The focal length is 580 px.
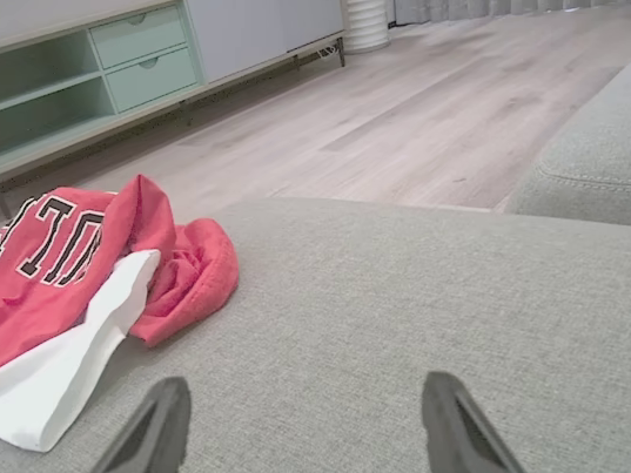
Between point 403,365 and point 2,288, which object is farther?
point 2,288

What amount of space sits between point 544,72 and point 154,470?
8.080ft

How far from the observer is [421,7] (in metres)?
3.98

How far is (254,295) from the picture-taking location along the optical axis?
344 mm

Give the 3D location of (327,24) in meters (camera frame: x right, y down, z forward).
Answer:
(0.055, -1.032, 3.109)

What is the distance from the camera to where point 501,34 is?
3189 mm

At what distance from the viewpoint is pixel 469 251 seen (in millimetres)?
348

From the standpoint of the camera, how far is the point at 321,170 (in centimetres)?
175.1

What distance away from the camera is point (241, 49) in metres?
2.66

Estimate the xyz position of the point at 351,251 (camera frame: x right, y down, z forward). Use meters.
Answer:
(0.023, 0.010, 0.378)

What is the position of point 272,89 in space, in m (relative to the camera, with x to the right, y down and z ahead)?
(-0.215, -0.700, 3.001)

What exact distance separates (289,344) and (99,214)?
0.626 feet

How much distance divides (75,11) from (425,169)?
1601 mm

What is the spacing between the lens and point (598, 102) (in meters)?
0.67

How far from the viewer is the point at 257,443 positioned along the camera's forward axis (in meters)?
0.22

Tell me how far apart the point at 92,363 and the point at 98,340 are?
1.2 cm

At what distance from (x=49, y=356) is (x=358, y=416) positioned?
0.19m

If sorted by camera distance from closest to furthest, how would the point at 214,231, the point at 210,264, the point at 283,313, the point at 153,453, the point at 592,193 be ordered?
the point at 153,453, the point at 283,313, the point at 210,264, the point at 214,231, the point at 592,193

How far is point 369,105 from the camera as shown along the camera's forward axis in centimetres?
235.3

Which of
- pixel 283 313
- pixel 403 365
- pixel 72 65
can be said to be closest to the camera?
pixel 403 365

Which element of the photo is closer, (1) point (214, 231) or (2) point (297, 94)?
(1) point (214, 231)

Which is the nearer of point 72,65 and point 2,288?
point 2,288

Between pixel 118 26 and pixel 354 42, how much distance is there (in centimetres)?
155.4
